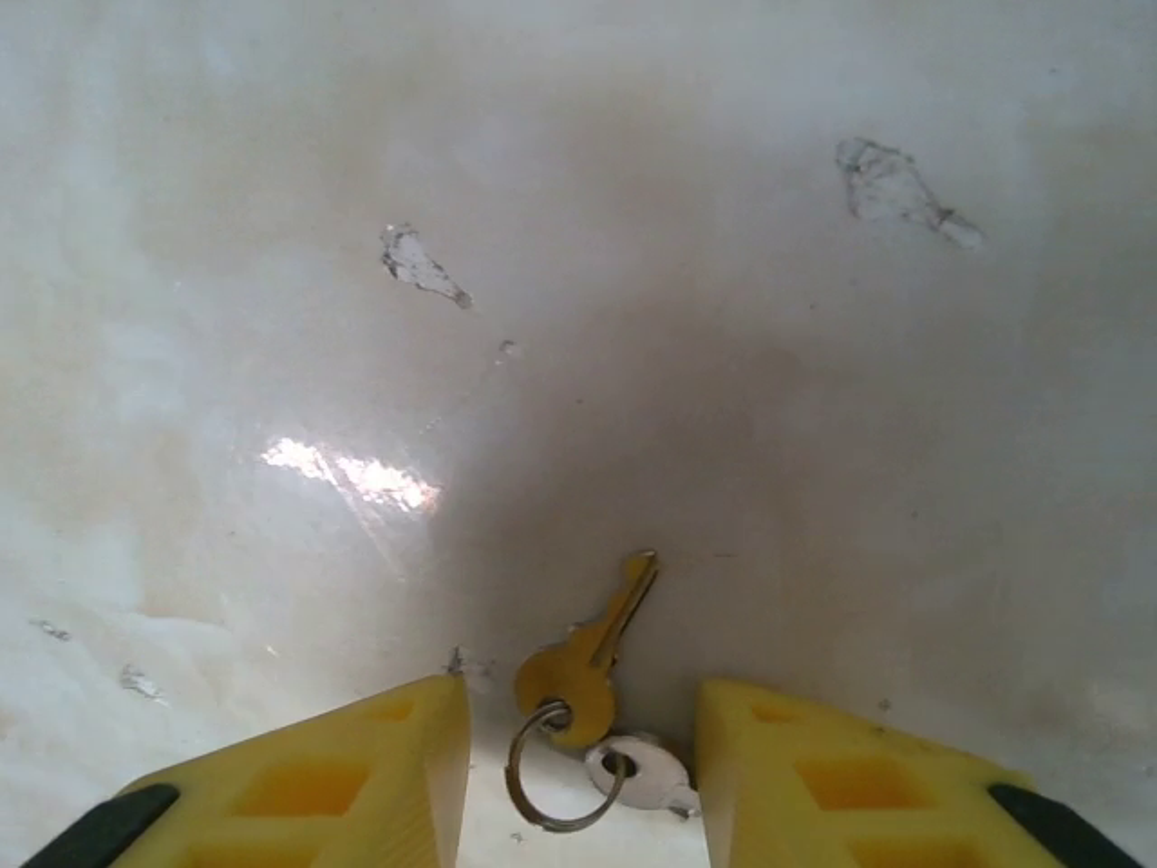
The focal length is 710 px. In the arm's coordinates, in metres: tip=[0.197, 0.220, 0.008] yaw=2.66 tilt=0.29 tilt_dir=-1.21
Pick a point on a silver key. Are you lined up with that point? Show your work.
Silver key: at (646, 774)
Going straight down, the gripper lands at: (583, 710)
Error right in the picture: about 0.008 m
Error up in the picture: about -0.011 m
Picture right, in the arm's axes = (cos(yaw), sin(yaw)) = (cos(2.66), sin(2.66)) = (-0.886, 0.463)
Picture up, in the arm's axes = (-sin(yaw), cos(yaw)) = (-0.463, -0.886)
Move = error right * picture right + error up * picture up = 0.008 * (-0.886, 0.463) + (-0.011) * (-0.463, -0.886) = (-0.002, 0.013) m
Target = tip + move = (0.197, 0.220) + (-0.002, 0.013) = (0.195, 0.233) m
Distance to move = sqrt((-0.002)^2 + 0.013^2) = 0.013 m
Lined up (within 0.02 m)? 0.013 < 0.02, so yes
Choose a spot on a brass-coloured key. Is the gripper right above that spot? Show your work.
Brass-coloured key: at (590, 648)
Going straight down, the gripper lands at: (583, 710)
Error right in the picture: about 0.000 m
Error up in the picture: about 0.009 m
Picture right, in the arm's axes = (cos(yaw), sin(yaw)) = (cos(2.66), sin(2.66)) = (-0.886, 0.463)
Picture up, in the arm's axes = (-sin(yaw), cos(yaw)) = (-0.463, -0.886)
Move = error right * picture right + error up * picture up = 0.000 * (-0.886, 0.463) + 0.009 * (-0.463, -0.886) = (-0.004, -0.008) m
Target = tip + move = (0.197, 0.220) + (-0.004, -0.008) = (0.193, 0.212) m
Distance to move = sqrt((-0.004)^2 + (-0.008)^2) = 0.009 m
Lined up (within 0.02 m)? 0.009 < 0.02, so yes
